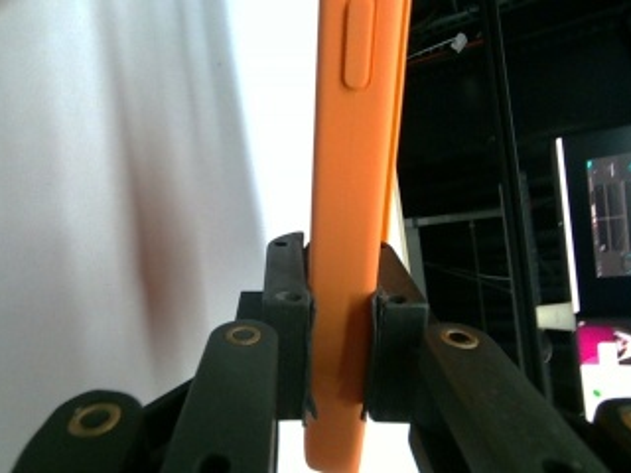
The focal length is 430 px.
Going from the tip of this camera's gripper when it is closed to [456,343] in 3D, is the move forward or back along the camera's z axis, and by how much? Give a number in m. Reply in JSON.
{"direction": "back", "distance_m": 0.044}

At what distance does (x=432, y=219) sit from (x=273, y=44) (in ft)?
3.81

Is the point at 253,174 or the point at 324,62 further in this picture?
the point at 253,174

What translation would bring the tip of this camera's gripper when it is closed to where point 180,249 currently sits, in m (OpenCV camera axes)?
(-0.052, -0.002, 0.046)

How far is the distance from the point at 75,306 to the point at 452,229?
1334 millimetres

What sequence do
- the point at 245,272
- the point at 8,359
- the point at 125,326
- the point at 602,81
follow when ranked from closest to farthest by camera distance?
the point at 8,359 → the point at 125,326 → the point at 245,272 → the point at 602,81

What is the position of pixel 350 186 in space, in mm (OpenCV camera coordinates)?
(6, -8, 71)

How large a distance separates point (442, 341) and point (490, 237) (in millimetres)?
1337

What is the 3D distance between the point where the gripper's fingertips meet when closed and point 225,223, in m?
0.08

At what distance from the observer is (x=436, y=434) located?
0.07m

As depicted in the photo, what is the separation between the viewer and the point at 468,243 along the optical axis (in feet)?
4.42

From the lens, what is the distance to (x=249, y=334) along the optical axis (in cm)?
7.0

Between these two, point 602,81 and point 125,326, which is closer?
point 125,326

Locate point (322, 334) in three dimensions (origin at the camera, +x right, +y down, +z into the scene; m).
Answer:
(0.001, 0.018, 0.079)

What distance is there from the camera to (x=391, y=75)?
6.6 cm

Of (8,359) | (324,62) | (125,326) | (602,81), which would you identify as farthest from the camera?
(602,81)

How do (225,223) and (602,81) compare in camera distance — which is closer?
(225,223)

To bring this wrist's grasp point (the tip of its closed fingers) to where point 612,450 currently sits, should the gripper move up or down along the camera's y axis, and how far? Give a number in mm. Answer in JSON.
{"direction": "down", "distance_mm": 20}

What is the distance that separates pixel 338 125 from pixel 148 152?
10.4 cm

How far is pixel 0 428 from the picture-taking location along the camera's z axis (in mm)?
98

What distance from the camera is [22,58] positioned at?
0.11 meters

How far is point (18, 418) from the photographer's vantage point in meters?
0.10

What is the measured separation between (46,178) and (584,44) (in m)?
1.11

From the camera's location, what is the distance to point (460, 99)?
3.792 ft

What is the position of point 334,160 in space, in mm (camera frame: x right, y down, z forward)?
(3, -12, 70)

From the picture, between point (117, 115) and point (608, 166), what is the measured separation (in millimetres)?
1041

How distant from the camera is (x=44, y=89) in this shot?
0.12m
